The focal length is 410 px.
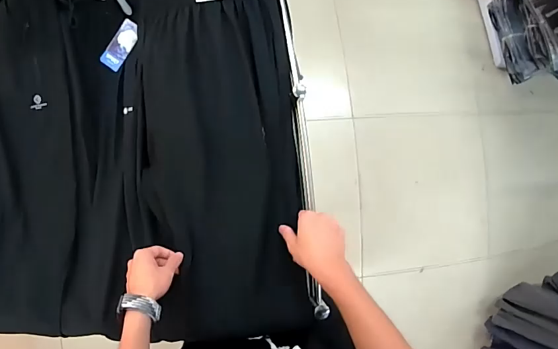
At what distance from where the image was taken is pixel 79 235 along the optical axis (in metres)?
0.677

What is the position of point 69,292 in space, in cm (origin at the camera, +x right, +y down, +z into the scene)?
(-36.2, 21.4, 63.0)

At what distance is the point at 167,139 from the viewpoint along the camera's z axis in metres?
0.656

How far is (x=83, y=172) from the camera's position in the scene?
2.311 ft

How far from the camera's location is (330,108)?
5.132 ft

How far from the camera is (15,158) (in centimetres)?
69.2

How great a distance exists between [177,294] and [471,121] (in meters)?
1.549

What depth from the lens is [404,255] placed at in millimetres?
1596

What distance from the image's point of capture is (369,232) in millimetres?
1580

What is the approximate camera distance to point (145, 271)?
55.4 centimetres

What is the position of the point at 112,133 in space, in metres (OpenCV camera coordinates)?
(-0.310, -0.078, 0.716)

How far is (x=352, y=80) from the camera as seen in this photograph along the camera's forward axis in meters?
1.626

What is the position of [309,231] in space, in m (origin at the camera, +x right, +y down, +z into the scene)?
(0.046, 0.083, 0.595)

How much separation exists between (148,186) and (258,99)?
24.2 centimetres

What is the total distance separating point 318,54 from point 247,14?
0.998 m
